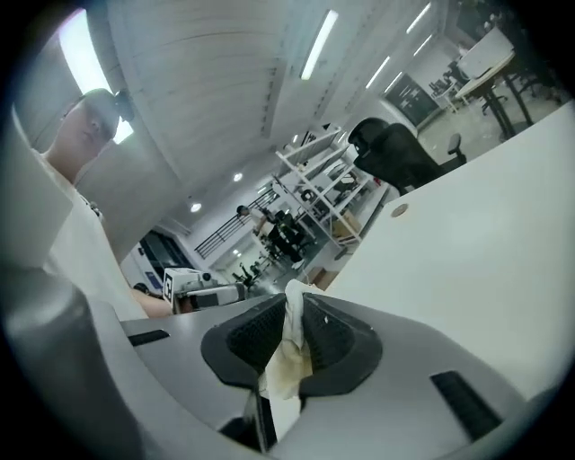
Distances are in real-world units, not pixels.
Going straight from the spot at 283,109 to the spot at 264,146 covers 104 cm.
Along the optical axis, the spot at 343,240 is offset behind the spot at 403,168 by 169 cm.
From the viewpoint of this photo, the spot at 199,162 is 204 cm away.
